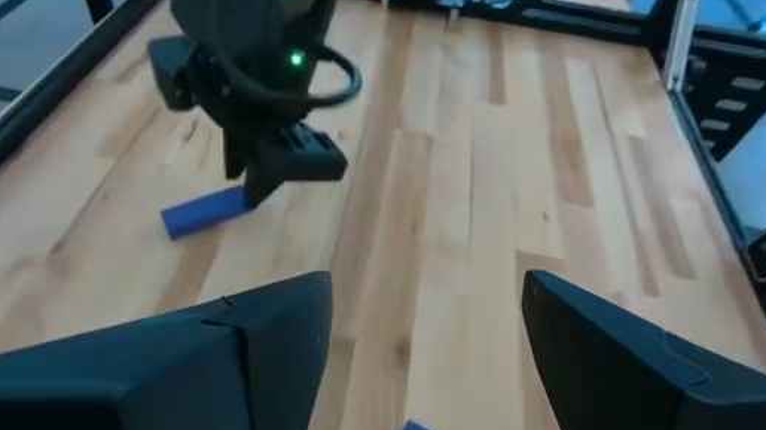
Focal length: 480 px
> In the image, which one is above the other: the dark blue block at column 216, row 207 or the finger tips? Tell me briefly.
In the image, the dark blue block at column 216, row 207 is above the finger tips.
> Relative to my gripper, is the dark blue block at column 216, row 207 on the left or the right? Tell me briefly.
Left, no doubt.
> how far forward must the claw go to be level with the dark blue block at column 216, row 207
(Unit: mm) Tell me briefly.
Around 307 mm to go.
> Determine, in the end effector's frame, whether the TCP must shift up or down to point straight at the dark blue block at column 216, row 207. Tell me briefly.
The gripper should go down.
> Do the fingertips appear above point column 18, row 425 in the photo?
Yes.
